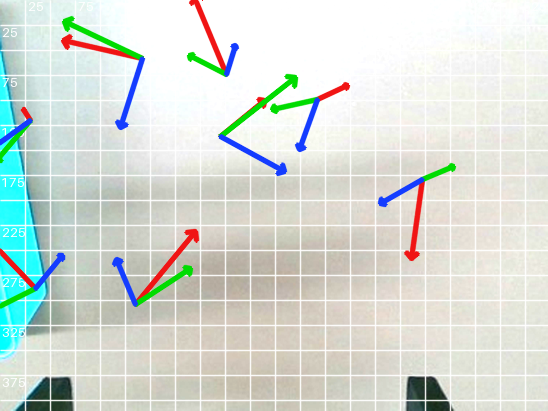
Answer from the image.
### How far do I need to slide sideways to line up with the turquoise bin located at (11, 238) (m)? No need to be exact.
0.23 m left

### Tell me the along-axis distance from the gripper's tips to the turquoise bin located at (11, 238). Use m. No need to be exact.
0.34 m

